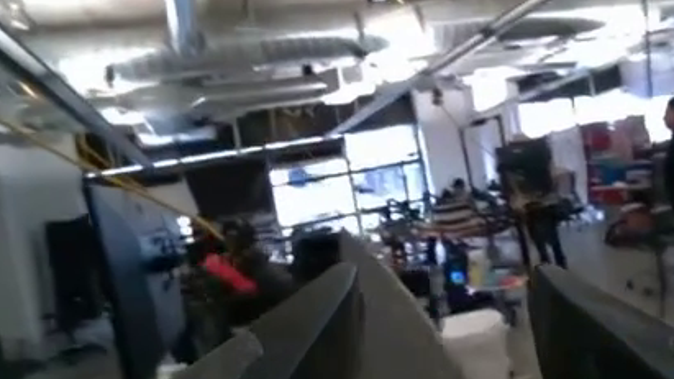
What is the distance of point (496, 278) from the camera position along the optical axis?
11.135ft

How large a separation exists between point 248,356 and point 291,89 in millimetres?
5237

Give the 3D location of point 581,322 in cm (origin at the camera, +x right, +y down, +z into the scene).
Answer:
(3.7, 2.0, 7.7)

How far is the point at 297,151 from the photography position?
5108mm

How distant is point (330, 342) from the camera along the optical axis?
8.2 cm

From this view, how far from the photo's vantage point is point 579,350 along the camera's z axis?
0.08 meters

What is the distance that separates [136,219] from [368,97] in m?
4.27

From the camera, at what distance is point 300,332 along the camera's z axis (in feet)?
0.25

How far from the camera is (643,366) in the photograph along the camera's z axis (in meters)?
0.06

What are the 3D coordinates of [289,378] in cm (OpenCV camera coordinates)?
(-0.6, 2.3, 6.4)

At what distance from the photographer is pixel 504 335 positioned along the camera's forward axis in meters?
2.75

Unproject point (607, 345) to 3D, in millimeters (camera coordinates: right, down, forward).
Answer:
(38, 22, 70)

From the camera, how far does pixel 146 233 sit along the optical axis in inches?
47.51

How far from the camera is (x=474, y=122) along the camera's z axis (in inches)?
197.73

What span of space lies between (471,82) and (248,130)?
7.228ft
